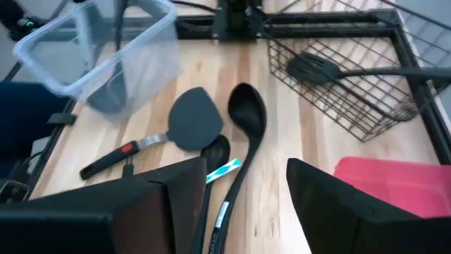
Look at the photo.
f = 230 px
Sliding a ruler held flat across the picture from its bottom edge upward, which of the white label at pixel (224, 207) or the black ladle at pixel (246, 106) does the ruler reach first? the white label
Reading the photo row by row from the top, which of the black spatula at pixel (194, 123) or the white label at pixel (224, 207) would you reach first? the black spatula
